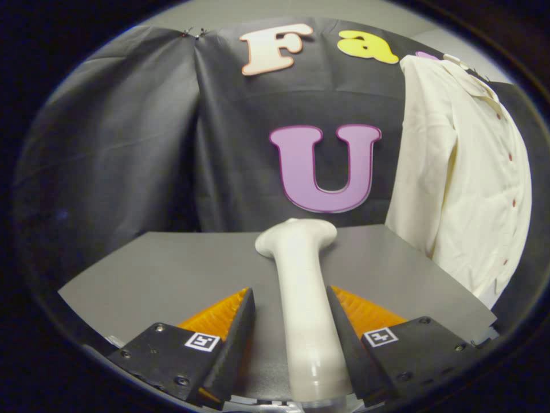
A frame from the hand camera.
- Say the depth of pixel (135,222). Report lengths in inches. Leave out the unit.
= 13.6
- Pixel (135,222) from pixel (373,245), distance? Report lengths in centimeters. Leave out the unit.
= 47.8
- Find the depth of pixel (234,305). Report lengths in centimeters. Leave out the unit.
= 11.0
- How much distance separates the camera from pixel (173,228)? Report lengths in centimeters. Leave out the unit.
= 44.3
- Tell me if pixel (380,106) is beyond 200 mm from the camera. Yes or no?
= Yes
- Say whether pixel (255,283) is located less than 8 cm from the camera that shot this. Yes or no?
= No
